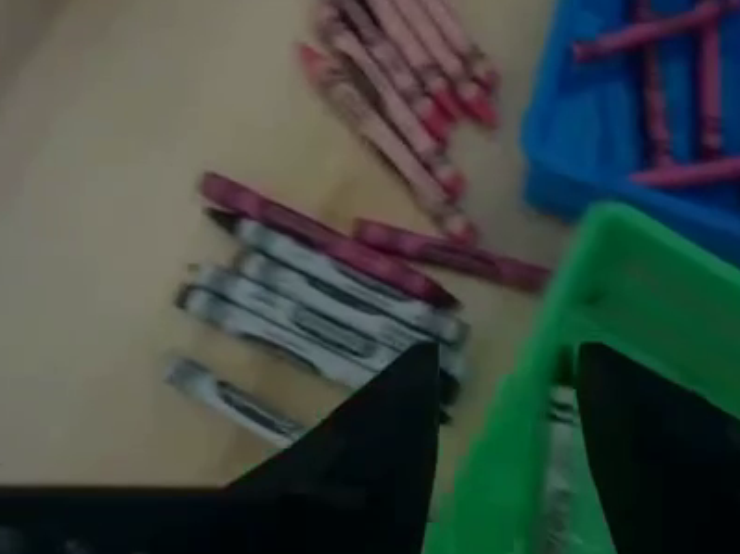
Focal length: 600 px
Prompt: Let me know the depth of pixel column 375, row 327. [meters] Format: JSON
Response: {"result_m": 0.193}

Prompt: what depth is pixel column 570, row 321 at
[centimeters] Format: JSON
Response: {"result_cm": 19.2}

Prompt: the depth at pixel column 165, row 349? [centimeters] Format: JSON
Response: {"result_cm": 19.6}

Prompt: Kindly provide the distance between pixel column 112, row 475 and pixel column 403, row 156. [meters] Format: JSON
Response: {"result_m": 0.132}

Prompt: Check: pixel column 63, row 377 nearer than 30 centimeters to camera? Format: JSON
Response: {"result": true}

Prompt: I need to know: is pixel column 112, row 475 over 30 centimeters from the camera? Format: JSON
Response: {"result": false}

